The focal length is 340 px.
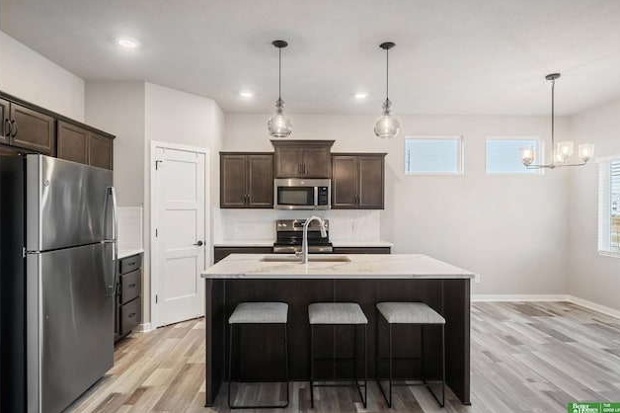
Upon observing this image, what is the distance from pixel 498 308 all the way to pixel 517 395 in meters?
2.54

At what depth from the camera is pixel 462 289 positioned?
8.13 ft

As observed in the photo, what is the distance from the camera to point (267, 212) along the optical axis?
17.0ft

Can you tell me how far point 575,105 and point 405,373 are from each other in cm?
445

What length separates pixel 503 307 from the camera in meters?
4.86

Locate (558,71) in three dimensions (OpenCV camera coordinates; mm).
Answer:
(2603, -1413, 3570)

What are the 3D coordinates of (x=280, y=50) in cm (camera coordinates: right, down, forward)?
(-27, -143, 314)

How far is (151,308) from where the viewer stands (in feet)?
13.0

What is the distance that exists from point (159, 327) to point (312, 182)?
2651mm

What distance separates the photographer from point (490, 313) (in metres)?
4.57

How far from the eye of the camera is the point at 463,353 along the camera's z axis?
8.01 feet

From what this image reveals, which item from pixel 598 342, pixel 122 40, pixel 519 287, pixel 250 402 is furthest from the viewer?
pixel 519 287

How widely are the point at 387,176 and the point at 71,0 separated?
4.18 metres

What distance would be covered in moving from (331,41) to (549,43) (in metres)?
1.90

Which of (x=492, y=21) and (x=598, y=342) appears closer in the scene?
(x=492, y=21)

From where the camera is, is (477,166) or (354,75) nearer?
(354,75)

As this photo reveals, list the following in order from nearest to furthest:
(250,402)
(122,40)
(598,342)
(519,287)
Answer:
(250,402)
(122,40)
(598,342)
(519,287)

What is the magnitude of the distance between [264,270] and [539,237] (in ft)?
15.6

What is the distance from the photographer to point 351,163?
4.92 m

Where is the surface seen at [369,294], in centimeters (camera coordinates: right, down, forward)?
(48, 72, 275)

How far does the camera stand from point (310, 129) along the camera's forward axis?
5281mm

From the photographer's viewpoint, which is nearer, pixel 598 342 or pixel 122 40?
pixel 122 40

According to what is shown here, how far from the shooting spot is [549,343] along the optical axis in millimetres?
3541
